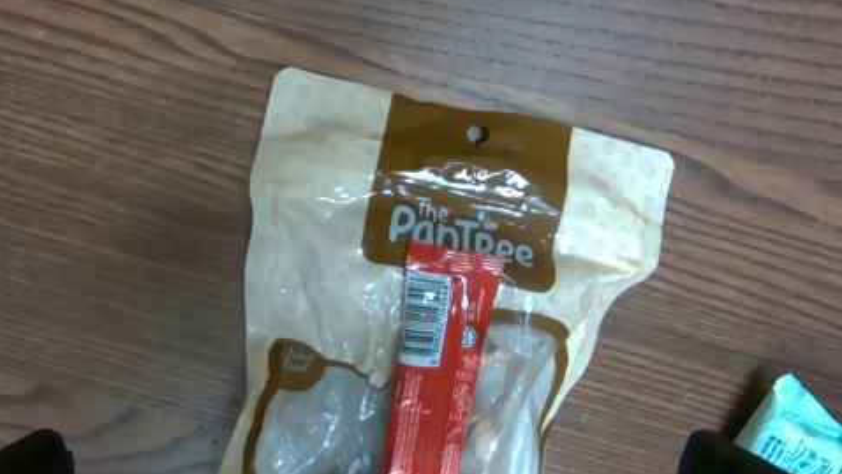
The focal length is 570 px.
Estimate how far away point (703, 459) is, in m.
0.09
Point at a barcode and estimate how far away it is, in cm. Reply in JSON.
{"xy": [427, 286], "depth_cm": 19.5}
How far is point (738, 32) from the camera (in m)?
0.21
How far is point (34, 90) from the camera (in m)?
0.21
